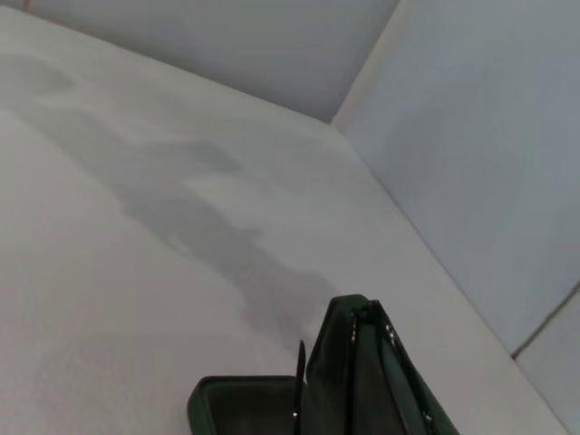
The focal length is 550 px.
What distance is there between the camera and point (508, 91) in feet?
1.535

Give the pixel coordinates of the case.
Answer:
[362,381]

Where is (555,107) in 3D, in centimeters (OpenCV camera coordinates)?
(20.0, -8.6, 42.6)

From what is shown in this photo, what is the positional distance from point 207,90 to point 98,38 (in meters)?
0.116

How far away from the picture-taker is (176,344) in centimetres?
27.5

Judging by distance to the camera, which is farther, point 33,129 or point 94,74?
point 94,74

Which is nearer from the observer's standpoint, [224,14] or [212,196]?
[212,196]

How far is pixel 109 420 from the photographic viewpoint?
22.6 centimetres

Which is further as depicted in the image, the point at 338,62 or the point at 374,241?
the point at 338,62

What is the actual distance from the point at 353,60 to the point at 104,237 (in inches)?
16.67

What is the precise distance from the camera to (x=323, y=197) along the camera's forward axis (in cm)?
50.4

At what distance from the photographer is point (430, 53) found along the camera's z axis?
55.8 centimetres

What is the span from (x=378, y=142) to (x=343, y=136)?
0.218ft

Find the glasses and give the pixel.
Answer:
[298,385]

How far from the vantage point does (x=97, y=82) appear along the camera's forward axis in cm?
46.4

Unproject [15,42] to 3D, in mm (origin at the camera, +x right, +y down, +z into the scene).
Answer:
(-228, -144, 450)

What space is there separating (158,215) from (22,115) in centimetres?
11.5

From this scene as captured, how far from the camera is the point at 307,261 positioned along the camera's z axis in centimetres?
40.2

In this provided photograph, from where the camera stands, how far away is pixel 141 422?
0.763 feet
